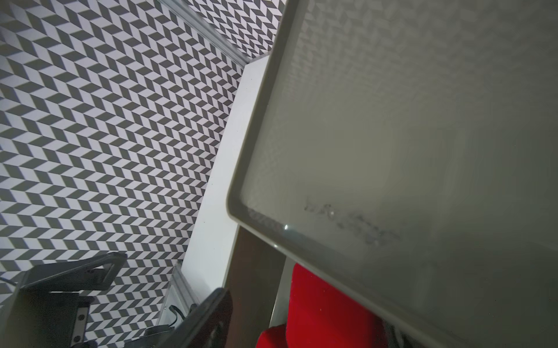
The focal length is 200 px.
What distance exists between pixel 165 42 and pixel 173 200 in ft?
1.392

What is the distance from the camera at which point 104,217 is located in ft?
1.705

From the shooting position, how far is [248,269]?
0.139 metres

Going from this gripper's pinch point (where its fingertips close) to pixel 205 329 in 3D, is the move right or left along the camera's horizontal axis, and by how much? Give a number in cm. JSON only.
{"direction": "left", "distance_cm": 3.8}

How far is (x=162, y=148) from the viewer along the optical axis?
0.576 metres

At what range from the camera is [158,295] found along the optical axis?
2.116ft

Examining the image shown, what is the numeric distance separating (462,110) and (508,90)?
0.42 inches

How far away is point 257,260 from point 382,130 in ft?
0.381

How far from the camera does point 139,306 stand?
61.3 centimetres

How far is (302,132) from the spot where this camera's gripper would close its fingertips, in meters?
0.075

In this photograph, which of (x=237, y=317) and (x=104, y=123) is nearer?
(x=237, y=317)

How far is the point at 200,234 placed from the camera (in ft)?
1.970

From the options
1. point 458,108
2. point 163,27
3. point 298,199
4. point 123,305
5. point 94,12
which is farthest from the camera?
point 123,305

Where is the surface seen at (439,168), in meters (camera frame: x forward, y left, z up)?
(0.061, -0.046, 0.004)

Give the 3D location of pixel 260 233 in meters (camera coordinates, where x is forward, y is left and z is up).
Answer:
(0.098, 0.017, -0.024)

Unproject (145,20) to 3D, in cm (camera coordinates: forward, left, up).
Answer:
(49.6, 38.0, 38.5)

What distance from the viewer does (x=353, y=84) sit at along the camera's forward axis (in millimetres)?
88

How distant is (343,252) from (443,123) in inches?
2.13

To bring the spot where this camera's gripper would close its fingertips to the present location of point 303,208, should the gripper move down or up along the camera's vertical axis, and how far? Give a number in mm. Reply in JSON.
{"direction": "up", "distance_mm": 39}

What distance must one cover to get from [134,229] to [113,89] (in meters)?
0.358

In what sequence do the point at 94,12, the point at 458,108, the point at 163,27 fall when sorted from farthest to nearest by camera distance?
the point at 163,27 → the point at 94,12 → the point at 458,108

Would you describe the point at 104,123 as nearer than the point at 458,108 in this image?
No

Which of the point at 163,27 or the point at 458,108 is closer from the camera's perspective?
the point at 458,108

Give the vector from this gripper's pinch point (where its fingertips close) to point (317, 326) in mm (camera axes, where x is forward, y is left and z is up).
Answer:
(10, -7, -22)

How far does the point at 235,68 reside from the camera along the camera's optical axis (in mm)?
662

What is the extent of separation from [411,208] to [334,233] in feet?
0.096

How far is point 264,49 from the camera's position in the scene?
581 millimetres
